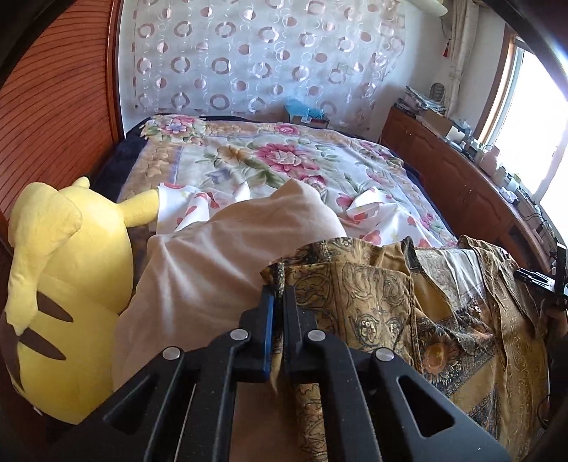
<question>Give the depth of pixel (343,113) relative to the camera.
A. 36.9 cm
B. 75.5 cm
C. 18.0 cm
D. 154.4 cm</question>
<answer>D.</answer>
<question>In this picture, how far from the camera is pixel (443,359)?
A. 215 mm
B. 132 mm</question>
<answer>B.</answer>
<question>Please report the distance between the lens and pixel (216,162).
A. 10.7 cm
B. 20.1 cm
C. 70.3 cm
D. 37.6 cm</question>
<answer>C.</answer>
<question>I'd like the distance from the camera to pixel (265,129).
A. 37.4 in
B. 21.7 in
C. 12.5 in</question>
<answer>A.</answer>
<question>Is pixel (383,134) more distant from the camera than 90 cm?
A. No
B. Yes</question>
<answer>B.</answer>
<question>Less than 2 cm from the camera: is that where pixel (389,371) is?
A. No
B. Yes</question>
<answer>A.</answer>
